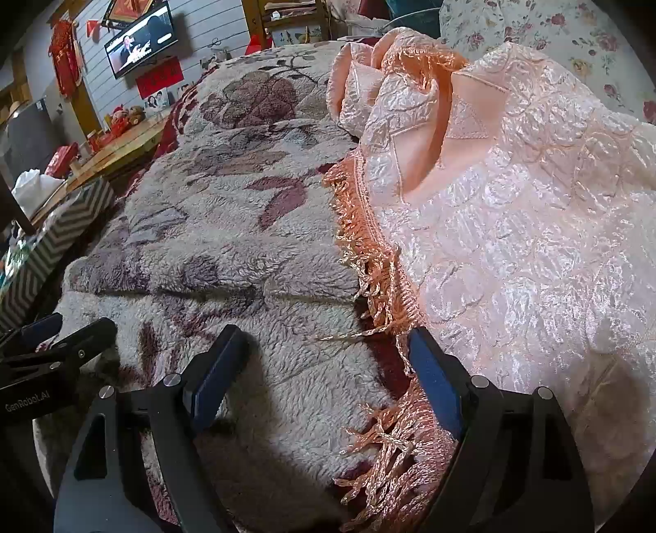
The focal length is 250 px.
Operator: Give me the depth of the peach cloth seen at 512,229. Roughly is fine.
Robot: 108 millimetres
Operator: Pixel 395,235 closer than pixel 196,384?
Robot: no
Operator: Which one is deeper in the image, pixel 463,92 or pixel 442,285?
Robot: pixel 463,92
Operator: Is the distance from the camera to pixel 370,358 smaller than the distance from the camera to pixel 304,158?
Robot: yes
